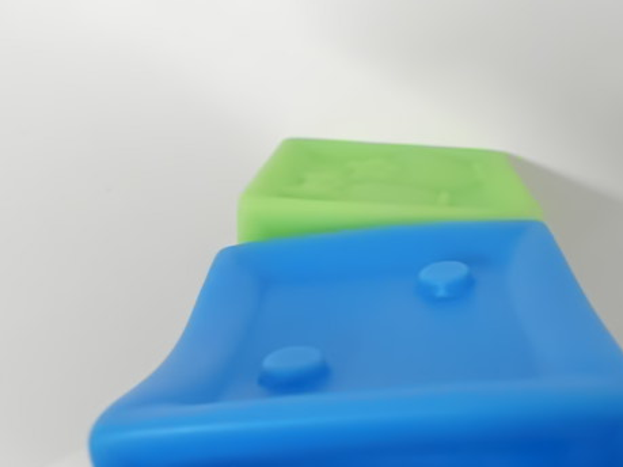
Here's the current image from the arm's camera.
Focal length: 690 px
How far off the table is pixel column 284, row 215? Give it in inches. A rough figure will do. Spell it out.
Two inches
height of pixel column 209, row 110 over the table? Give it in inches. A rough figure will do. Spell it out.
Zero inches
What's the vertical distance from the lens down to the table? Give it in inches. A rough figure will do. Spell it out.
Six inches
